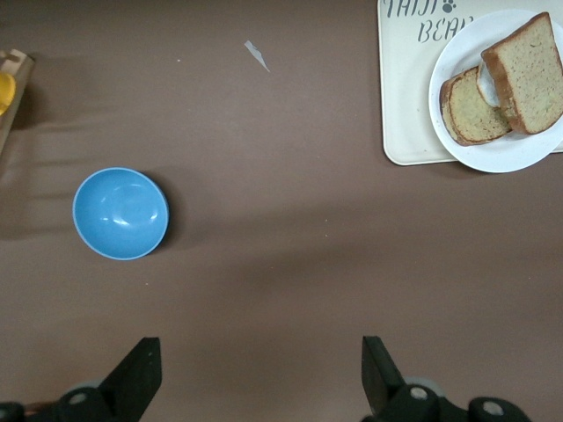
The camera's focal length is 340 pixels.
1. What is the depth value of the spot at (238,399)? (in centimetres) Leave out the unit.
59
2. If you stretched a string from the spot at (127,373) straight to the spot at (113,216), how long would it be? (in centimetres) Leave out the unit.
46
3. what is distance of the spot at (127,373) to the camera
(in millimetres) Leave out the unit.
119
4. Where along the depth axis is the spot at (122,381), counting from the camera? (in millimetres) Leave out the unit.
115
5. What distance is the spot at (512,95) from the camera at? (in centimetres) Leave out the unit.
45
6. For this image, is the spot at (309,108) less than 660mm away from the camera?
yes
